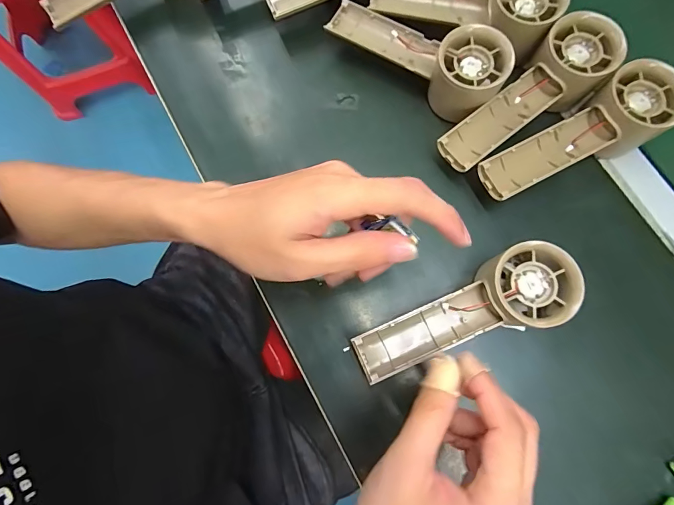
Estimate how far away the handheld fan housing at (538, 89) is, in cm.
31.9
